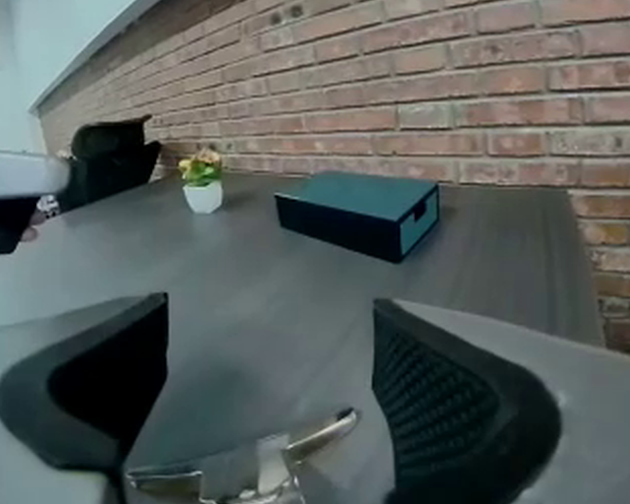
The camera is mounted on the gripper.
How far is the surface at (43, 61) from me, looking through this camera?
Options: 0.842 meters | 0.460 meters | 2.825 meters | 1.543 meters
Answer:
1.543 meters
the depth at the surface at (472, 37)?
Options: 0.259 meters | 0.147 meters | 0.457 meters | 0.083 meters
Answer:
0.457 meters
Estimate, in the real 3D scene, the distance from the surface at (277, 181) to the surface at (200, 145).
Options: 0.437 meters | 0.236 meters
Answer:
0.437 meters
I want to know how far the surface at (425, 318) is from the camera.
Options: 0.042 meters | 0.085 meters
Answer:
0.085 meters
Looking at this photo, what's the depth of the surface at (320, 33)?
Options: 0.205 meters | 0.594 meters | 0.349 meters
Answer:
0.594 meters
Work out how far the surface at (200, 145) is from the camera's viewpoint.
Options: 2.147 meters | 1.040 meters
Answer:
1.040 meters
